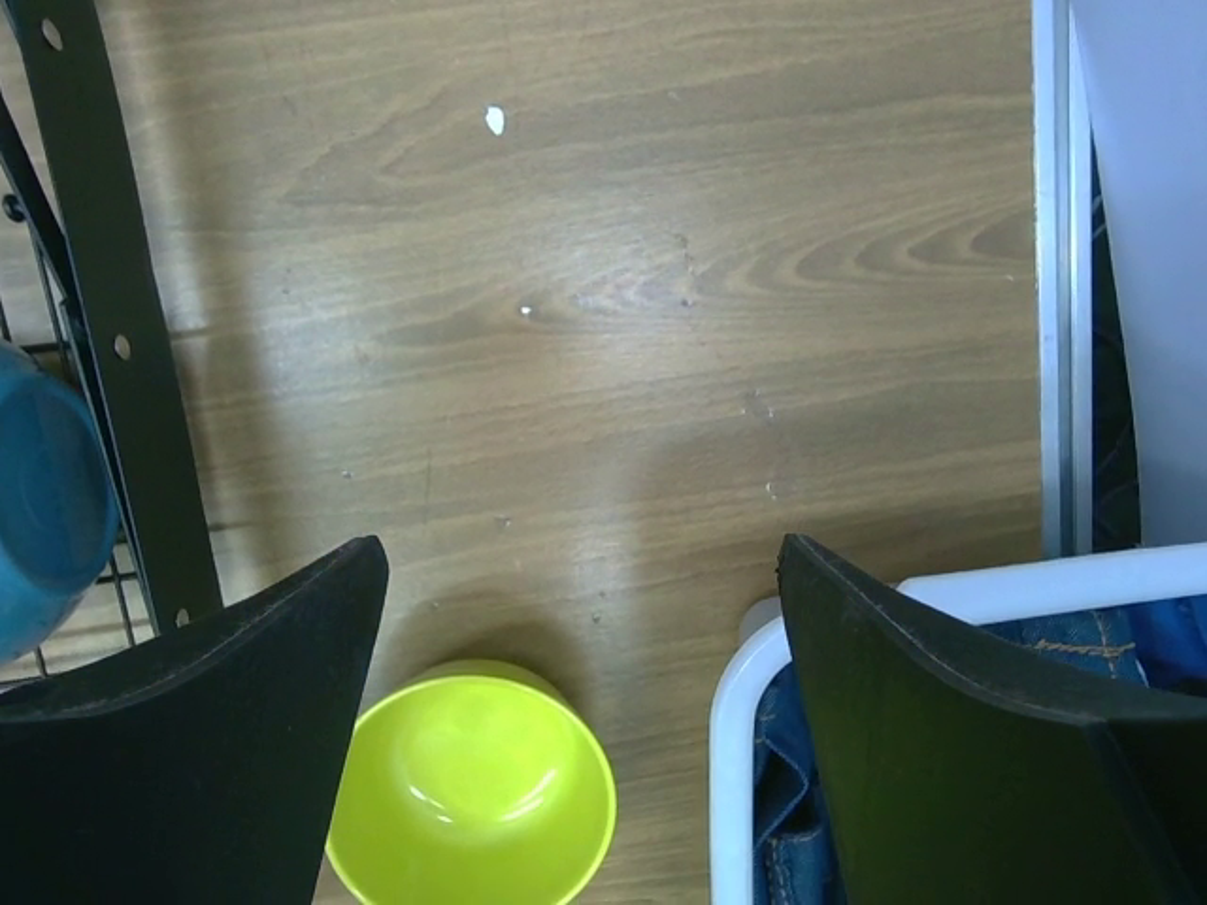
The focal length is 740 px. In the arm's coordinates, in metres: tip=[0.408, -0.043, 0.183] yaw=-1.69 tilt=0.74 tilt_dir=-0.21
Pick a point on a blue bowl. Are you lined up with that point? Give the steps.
Blue bowl: pixel (57, 494)
Spot straight below the gripper: (561, 449)
Offset right in the picture ≈ -0.164 m
Offset up in the picture ≈ -0.003 m
Picture right, in the arm's axes = (cos(yaw), sin(yaw)) = (cos(-1.69), sin(-1.69)) = (-0.119, -0.993)
Picture up, in the arm's axes = (-sin(yaw), cos(yaw)) = (0.993, -0.119)
Move = offset right × picture right + offset up × picture up = -0.164 × (-0.119, -0.993) + (-0.003) × (0.993, -0.119) = (0.017, 0.163) m
Target = tip + move = (0.408, -0.043) + (0.017, 0.163) = (0.425, 0.120) m
Length of the move = √(0.017² + 0.163²) = 0.164 m
Lined up (within 0.02 m)? 0.164 ≥ 0.02, so no
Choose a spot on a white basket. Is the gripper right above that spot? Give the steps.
White basket: pixel (1107, 579)
Spot straight below the gripper: (561, 449)
Offset right in the picture ≈ 0.170 m
Offset up in the picture ≈ -0.033 m
Picture right, in the arm's axes = (cos(yaw), sin(yaw)) = (cos(-1.69), sin(-1.69)) = (-0.119, -0.993)
Picture up, in the arm's axes = (-sin(yaw), cos(yaw)) = (0.993, -0.119)
Move = offset right × picture right + offset up × picture up = 0.170 × (-0.119, -0.993) + (-0.033) × (0.993, -0.119) = (-0.053, -0.165) m
Target = tip + move = (0.408, -0.043) + (-0.053, -0.165) = (0.355, -0.208) m
Length of the move = √((-0.053)² + (-0.165)²) = 0.173 m
Lined up (within 0.02 m)? 0.173 ≥ 0.02, so no
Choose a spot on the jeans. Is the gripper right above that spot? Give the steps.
Jeans: pixel (794, 847)
Spot straight below the gripper: (561, 449)
Offset right in the picture ≈ 0.075 m
Offset up in the picture ≈ -0.127 m
Picture right, in the arm's axes = (cos(yaw), sin(yaw)) = (cos(-1.69), sin(-1.69)) = (-0.119, -0.993)
Picture up, in the arm's axes = (-sin(yaw), cos(yaw)) = (0.993, -0.119)
Move = offset right × picture right + offset up × picture up = 0.075 × (-0.119, -0.993) + (-0.127) × (0.993, -0.119) = (-0.135, -0.059) m
Target = tip + move = (0.408, -0.043) + (-0.135, -0.059) = (0.273, -0.102) m
Length of the move = √((-0.135)² + (-0.059)²) = 0.147 m
Lined up (within 0.02 m)? 0.147 ≥ 0.02, so no
